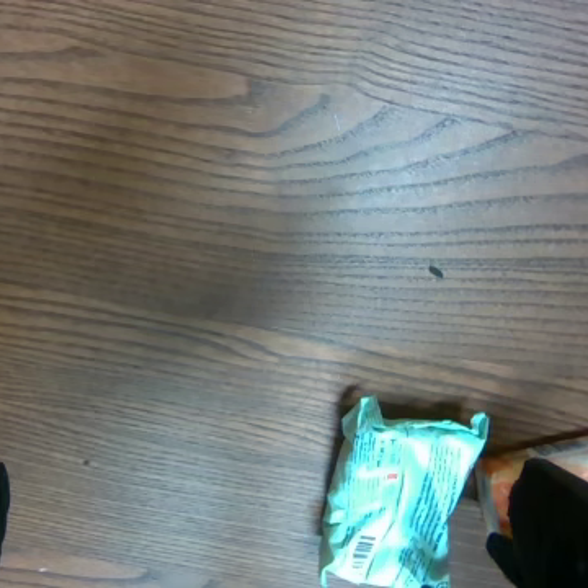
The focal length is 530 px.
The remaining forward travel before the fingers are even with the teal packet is 13 cm.
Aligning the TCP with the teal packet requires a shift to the right.
